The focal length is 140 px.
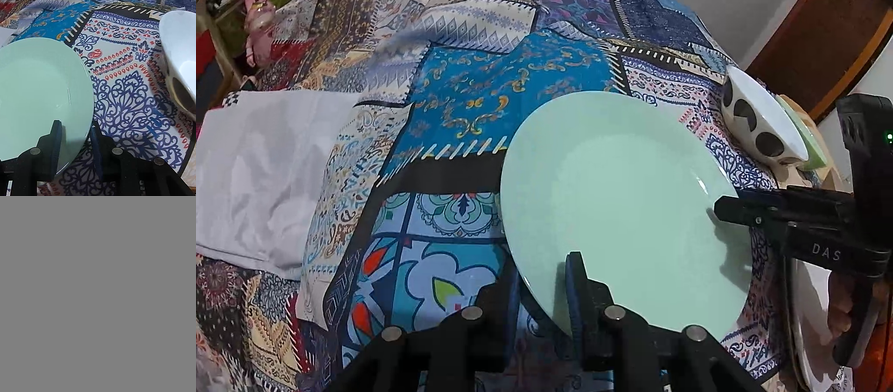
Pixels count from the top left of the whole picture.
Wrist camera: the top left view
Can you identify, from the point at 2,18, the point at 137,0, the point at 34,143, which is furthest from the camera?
the point at 2,18

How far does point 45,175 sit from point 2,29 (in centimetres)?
52.3

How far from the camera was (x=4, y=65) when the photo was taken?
151 mm

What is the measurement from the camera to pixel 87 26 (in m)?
0.18

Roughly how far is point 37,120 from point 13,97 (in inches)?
1.81

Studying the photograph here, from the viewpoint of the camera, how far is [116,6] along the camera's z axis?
0.19m

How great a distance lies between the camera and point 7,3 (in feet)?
1.71

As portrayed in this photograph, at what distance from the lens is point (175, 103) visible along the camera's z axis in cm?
11.3

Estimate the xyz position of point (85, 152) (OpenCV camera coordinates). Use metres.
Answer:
(-0.010, 0.047, 0.113)

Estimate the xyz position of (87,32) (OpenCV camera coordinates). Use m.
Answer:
(-0.013, -0.091, 0.176)

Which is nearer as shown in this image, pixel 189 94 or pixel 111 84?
pixel 189 94

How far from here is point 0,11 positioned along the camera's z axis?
529mm

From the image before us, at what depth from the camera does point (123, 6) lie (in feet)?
0.62

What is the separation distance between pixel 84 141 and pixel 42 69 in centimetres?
9.4

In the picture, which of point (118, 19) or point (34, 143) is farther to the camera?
point (118, 19)

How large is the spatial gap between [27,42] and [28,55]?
0.02m

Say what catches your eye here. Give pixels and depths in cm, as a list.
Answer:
- plate (26,98): 13.9 cm

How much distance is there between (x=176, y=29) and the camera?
117 mm
